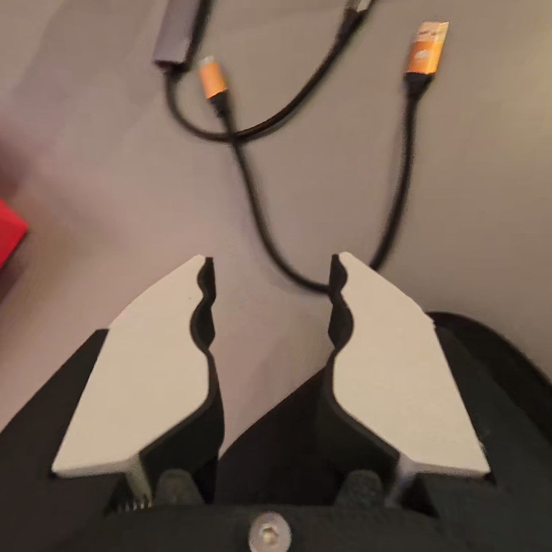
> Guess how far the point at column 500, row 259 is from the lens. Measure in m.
about 0.18 m
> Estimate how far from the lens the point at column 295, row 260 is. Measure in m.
about 0.20 m
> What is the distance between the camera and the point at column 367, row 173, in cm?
about 20 cm
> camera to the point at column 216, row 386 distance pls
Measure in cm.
about 8 cm
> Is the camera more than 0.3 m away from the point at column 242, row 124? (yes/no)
no
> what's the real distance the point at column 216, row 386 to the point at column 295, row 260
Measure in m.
about 0.13 m
